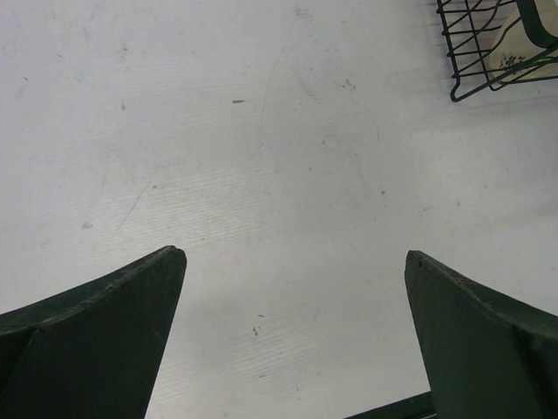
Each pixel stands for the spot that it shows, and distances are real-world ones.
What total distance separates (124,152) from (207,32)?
0.155m

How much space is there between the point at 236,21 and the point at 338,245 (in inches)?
10.53

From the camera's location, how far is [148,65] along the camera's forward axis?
0.398m

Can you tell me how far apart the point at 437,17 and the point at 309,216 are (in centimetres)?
29.6

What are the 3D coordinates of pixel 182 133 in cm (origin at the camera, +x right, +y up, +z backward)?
(-9.7, 7.7, -39.3)

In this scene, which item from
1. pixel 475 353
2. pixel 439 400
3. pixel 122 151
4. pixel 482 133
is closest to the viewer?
pixel 475 353

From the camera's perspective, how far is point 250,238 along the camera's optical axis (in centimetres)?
38.9

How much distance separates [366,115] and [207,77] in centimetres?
17.9

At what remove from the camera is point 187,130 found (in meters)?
0.394

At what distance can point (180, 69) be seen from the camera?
0.401 m

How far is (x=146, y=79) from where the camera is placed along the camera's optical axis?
39.5cm

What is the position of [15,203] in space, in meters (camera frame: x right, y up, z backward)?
(-0.244, 0.005, -0.365)

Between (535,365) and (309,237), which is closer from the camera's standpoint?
(535,365)

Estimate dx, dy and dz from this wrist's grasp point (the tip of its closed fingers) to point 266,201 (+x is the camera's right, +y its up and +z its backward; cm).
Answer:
(-1.8, 2.7, -24.7)

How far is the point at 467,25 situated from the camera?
17.69 inches

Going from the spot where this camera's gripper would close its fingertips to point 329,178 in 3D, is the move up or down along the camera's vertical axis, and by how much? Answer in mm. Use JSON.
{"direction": "up", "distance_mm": 52}

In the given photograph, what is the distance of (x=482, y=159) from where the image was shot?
435mm

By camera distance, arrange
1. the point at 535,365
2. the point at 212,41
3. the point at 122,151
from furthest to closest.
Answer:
the point at 212,41 > the point at 122,151 > the point at 535,365

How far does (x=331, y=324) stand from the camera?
389 millimetres

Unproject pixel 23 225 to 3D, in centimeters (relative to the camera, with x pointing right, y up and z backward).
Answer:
(-23.6, -1.5, -36.4)

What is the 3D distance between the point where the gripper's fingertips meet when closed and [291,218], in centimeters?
24.8

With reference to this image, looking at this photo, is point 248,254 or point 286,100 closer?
point 248,254

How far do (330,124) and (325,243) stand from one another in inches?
5.15

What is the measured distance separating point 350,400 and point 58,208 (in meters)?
0.345

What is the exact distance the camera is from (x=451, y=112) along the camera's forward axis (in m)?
0.437

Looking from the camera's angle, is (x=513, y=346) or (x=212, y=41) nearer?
(x=513, y=346)

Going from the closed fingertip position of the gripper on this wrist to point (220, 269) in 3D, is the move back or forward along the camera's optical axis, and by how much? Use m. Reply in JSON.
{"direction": "forward", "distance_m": 0.233}
